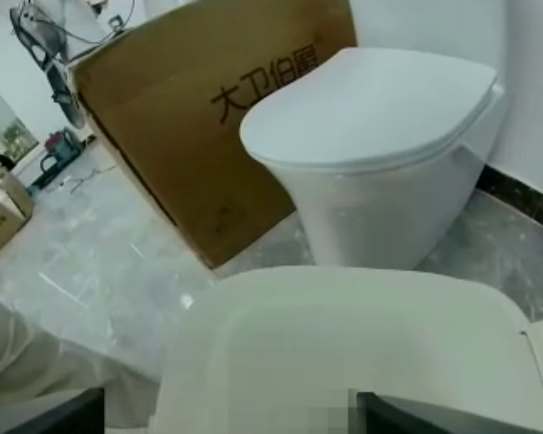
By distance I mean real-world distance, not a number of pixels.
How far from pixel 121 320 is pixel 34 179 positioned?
275.7cm

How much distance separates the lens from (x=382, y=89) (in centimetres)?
39.4

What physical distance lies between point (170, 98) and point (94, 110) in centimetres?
14.7

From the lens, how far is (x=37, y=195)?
194.6 cm

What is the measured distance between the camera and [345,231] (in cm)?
40.9

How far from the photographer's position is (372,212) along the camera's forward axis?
35.5 cm

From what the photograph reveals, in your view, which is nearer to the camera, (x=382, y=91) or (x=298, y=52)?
(x=382, y=91)

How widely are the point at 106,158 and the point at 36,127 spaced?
49.25 inches

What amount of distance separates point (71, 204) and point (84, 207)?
24.6cm

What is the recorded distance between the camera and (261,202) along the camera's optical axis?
738 millimetres

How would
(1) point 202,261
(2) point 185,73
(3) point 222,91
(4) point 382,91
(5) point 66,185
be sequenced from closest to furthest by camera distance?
(4) point 382,91
(2) point 185,73
(3) point 222,91
(1) point 202,261
(5) point 66,185

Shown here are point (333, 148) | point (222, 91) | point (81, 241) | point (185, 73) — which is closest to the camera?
point (333, 148)

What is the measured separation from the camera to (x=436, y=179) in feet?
1.117

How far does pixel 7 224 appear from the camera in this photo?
1416 millimetres

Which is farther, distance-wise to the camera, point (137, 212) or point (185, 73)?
point (137, 212)

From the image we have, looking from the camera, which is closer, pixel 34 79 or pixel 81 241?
pixel 81 241

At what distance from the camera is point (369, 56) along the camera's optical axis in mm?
508

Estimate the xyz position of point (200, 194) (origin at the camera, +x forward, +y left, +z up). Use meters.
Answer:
(0.604, 0.168, 0.058)

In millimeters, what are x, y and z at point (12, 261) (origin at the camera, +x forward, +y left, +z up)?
(1166, 1730, -213)

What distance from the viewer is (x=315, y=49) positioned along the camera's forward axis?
63.8 centimetres

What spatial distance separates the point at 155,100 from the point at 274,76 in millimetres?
290

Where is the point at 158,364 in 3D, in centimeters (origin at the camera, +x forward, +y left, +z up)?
(53.5, 28.5, -37.4)

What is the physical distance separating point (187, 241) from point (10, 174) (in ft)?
8.400
